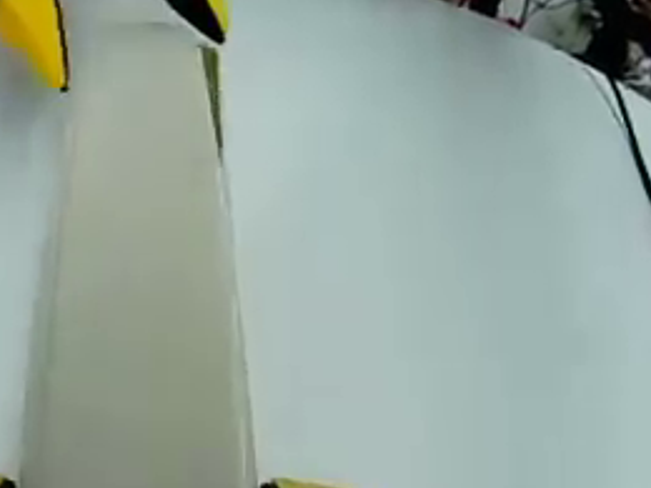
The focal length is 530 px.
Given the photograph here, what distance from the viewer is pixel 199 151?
17.5cm

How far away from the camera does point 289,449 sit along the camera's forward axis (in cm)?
15.8

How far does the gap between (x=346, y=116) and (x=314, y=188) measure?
6.4 cm

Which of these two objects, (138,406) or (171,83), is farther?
(171,83)

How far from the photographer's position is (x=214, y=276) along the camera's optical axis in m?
0.145

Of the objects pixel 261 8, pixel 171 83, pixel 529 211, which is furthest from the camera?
pixel 261 8

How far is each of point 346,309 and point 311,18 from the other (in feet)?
0.751

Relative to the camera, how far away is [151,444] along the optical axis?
11.5 centimetres

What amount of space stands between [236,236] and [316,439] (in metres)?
0.084

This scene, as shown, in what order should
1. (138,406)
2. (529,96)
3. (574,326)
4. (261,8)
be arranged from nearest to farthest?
(138,406) → (574,326) → (261,8) → (529,96)

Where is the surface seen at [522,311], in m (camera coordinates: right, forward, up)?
(0.093, 0.231, -0.029)

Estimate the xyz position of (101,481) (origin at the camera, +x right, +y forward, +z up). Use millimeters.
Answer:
(-49, 106, -57)

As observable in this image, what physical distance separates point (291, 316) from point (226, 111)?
11.5cm

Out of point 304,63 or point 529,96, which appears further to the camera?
point 529,96

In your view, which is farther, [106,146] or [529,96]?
[529,96]

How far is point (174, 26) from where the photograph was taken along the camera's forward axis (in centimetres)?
23.8

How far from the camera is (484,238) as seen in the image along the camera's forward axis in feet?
0.827

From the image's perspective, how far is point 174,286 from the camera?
139mm

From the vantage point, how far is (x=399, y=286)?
215 millimetres

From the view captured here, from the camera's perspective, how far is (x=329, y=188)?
237mm

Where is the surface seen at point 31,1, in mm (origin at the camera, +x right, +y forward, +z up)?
(-103, 160, 94)

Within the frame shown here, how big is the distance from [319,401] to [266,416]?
0.063 feet

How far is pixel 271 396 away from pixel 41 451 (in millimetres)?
78
